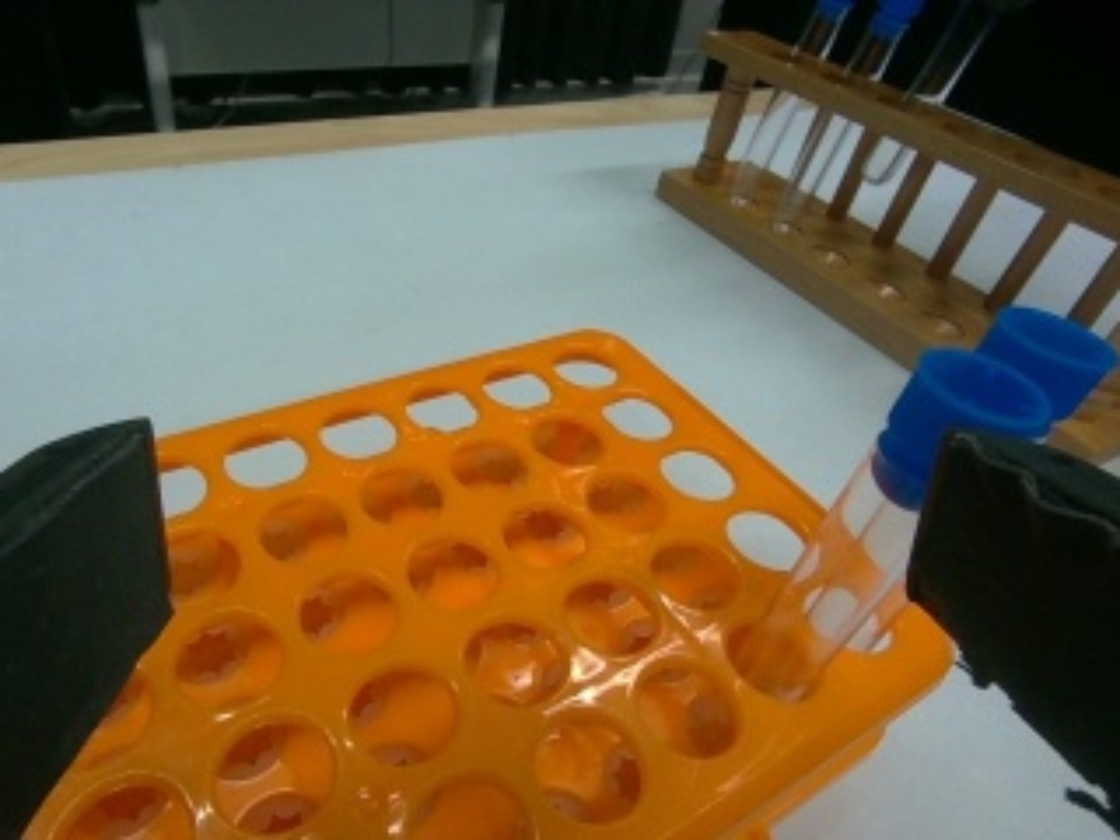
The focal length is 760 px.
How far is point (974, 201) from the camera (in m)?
0.319
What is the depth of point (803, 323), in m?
0.335
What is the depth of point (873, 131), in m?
0.311
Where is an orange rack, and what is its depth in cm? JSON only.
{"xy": [484, 537], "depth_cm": 15.9}
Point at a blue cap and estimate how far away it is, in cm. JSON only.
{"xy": [1034, 341], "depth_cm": 10.8}
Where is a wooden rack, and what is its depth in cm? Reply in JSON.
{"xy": [890, 288], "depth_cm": 34.0}
